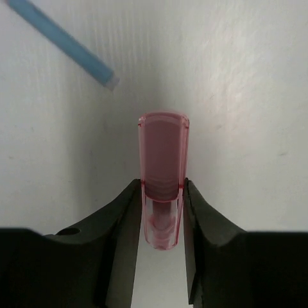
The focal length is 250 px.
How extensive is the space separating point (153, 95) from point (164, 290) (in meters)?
0.170

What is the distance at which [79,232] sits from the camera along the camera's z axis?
0.074m

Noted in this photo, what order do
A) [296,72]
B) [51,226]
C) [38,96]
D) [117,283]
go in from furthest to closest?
[51,226] → [38,96] → [296,72] → [117,283]

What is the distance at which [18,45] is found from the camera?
179 mm

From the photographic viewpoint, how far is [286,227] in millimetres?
195

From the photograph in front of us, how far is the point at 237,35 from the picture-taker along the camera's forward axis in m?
0.163

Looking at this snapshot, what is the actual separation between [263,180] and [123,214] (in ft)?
0.439

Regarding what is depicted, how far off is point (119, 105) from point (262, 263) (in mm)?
164

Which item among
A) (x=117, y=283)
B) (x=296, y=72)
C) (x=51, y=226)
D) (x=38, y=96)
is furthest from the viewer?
(x=51, y=226)

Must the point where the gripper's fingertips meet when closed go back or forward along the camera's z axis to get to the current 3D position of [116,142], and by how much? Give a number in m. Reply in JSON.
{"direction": "forward", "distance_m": 0.041}

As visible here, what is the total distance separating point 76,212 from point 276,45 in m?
0.194

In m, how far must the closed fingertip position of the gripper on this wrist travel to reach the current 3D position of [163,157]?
0.020

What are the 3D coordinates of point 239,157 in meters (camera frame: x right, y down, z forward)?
(0.064, 0.003, 0.184)

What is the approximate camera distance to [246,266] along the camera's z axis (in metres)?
0.032

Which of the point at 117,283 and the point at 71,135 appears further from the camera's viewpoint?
the point at 71,135

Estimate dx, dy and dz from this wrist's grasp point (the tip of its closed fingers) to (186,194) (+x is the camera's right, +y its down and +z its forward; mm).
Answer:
(10, 0, -29)

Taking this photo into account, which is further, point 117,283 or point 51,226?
point 51,226

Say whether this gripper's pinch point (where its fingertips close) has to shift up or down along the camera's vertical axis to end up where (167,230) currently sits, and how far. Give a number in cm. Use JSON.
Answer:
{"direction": "down", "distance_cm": 2.9}

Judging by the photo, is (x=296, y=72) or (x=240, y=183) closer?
(x=296, y=72)

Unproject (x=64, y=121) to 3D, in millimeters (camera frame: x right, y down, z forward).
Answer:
(-65, -24, 190)

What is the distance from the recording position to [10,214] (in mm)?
215

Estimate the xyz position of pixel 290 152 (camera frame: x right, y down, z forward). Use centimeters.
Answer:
(10.2, -0.1, 17.9)

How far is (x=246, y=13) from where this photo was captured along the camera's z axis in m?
0.159

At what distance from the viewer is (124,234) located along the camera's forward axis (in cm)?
8.7

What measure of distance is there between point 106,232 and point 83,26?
149 mm

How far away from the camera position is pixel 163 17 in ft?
0.540

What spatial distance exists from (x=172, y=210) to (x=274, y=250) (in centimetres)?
12.2
